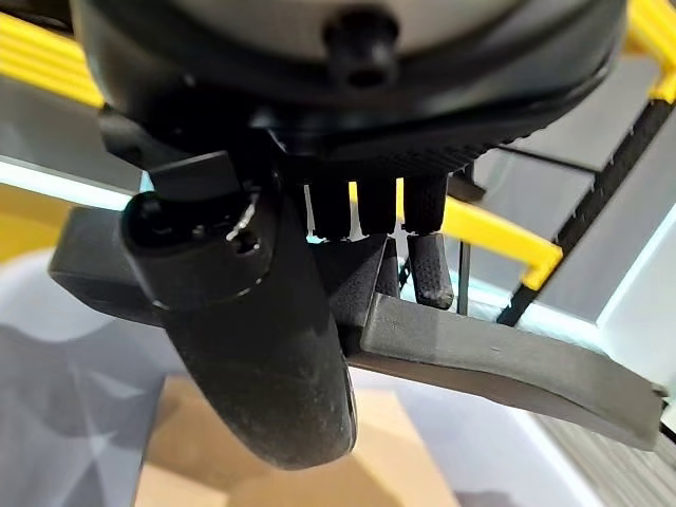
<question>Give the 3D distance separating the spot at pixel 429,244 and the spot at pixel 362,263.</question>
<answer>7.0 centimetres</answer>
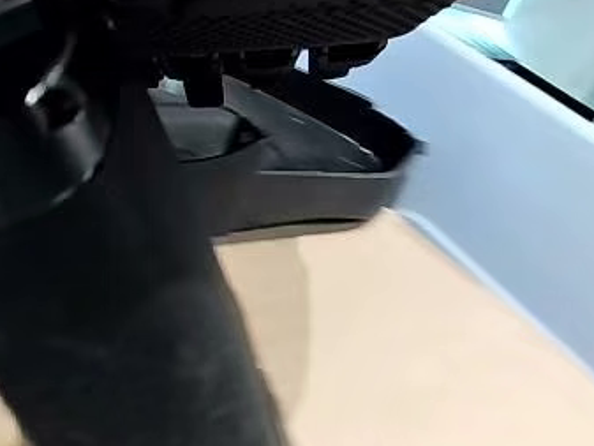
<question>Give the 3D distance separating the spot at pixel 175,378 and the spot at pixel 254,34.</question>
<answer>5.3 centimetres</answer>
